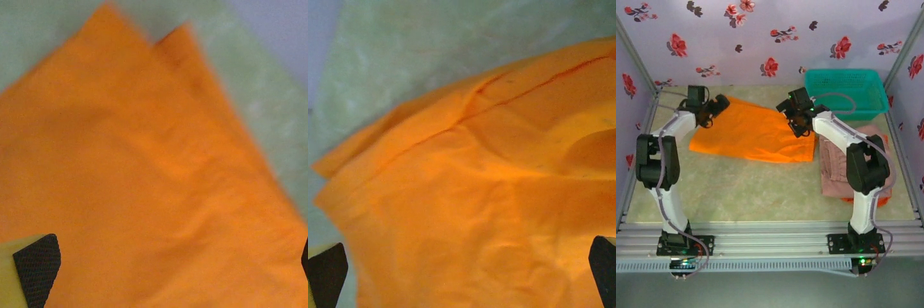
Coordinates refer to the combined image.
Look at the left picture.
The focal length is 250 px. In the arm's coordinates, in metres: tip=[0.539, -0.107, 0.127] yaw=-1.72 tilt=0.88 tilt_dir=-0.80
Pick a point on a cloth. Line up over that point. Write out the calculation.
Cloth: pixel (139, 179)
Spot straight below the gripper: (98, 213)
Error right in the image ~ 0.029 m
Error up in the image ~ 0.025 m
Image right, in the arm's axes = (cos(yaw), sin(yaw)) = (cos(-1.72), sin(-1.72)) = (-0.149, -0.989)
Image up, in the arm's axes = (-sin(yaw), cos(yaw)) = (0.989, -0.149)
Move = error right * image right + error up * image up = 0.029 * (-0.149, -0.989) + 0.025 * (0.989, -0.149) = (0.020, -0.032) m
Goal = tip + move = (0.539, -0.107) + (0.020, -0.032) = (0.559, -0.139) m
Length of the move = sqrt(0.020**2 + (-0.032)**2) = 0.038 m
Lined up already (within 0.02 m)? 0.038 >= 0.02, so no
